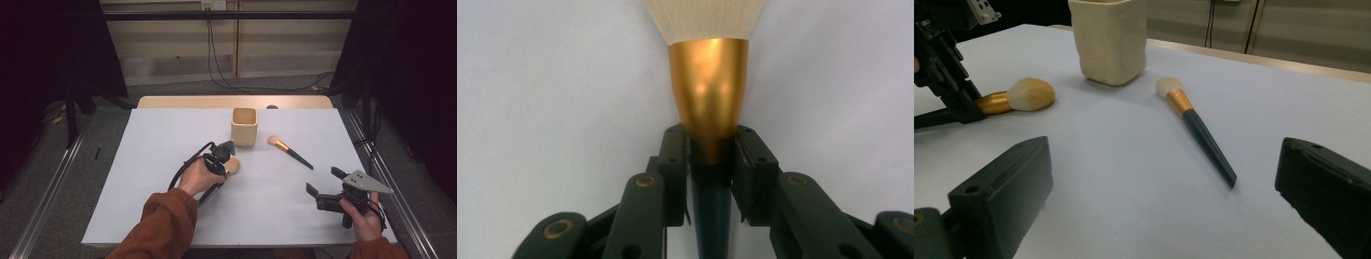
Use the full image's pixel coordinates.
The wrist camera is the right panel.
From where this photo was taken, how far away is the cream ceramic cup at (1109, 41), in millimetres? Its depth is about 288 mm.
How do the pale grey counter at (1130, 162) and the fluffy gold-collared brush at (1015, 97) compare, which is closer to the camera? I'd say the pale grey counter.
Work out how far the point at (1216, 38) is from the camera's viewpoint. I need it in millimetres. 1445 mm or so.
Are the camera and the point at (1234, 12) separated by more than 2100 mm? No
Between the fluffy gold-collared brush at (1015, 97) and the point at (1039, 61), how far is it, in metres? 0.17 m or so.
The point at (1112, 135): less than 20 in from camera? Yes
